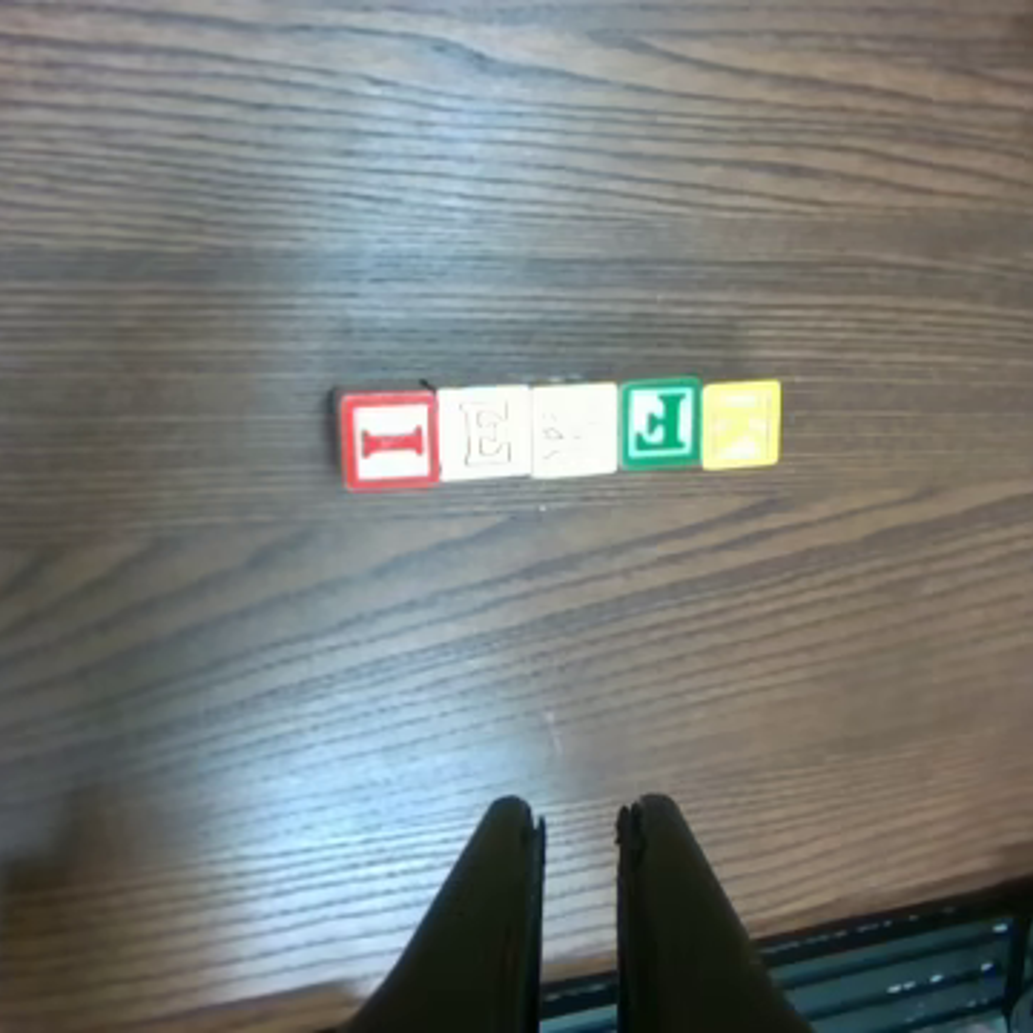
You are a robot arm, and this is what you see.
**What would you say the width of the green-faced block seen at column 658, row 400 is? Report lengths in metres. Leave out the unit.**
0.027

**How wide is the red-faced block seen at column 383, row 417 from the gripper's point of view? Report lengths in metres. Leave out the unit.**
0.028

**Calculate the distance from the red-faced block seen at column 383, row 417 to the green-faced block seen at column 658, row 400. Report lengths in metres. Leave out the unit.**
0.091

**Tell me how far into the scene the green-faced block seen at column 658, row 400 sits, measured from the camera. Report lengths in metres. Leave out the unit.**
0.313

